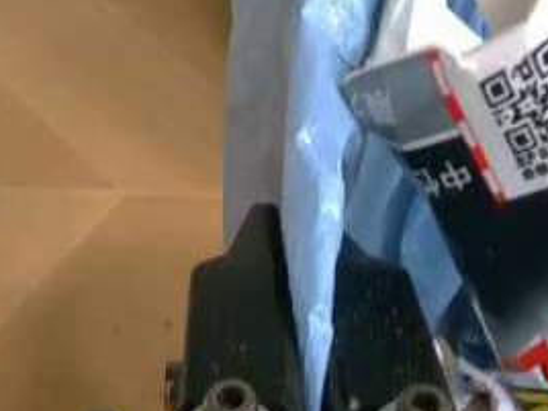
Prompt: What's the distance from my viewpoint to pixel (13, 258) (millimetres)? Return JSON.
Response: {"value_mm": 493}

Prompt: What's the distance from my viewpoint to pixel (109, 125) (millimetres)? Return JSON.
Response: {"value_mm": 591}

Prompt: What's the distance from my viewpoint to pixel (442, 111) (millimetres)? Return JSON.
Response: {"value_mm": 107}

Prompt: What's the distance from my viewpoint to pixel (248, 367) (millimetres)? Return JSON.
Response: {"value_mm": 95}

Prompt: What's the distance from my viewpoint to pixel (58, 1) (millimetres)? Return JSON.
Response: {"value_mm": 658}

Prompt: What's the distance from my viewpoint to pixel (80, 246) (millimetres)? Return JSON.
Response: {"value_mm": 516}

